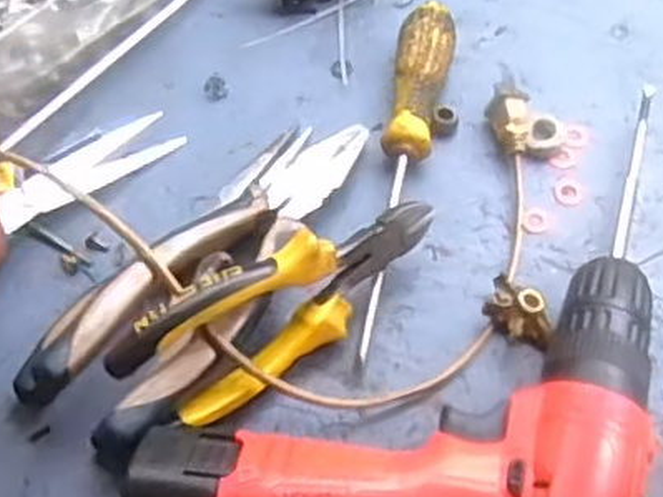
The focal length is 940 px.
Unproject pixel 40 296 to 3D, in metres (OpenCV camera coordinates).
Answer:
(-0.137, 0.021, 0.462)

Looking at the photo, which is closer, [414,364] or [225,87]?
[414,364]

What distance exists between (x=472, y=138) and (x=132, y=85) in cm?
19.4

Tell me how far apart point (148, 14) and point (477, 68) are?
0.654ft

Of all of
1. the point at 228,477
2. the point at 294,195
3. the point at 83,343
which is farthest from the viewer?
the point at 294,195

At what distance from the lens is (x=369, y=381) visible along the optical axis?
0.434 meters

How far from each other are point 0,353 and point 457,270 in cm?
21.8

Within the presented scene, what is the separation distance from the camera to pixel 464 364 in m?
0.438

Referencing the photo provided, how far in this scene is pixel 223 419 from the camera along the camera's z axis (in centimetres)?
41.6

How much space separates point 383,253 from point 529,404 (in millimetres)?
101

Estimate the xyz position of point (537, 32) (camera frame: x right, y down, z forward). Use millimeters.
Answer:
(126, -131, 550)

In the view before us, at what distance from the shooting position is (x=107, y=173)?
0.493 meters

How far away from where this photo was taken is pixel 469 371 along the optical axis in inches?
17.16

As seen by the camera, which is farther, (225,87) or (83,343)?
(225,87)

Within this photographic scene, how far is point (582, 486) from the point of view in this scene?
35.9 cm

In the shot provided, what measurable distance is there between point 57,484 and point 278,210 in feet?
0.515

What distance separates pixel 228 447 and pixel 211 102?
223 millimetres

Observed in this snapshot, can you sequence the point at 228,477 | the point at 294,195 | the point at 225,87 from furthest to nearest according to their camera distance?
the point at 225,87
the point at 294,195
the point at 228,477

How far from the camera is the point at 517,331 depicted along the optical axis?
1.421 feet

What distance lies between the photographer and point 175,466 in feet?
1.191

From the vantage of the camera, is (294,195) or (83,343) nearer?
(83,343)

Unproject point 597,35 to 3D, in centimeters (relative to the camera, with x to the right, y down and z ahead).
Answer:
(16.3, -13.0, 55.1)

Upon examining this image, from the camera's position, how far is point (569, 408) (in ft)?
1.235
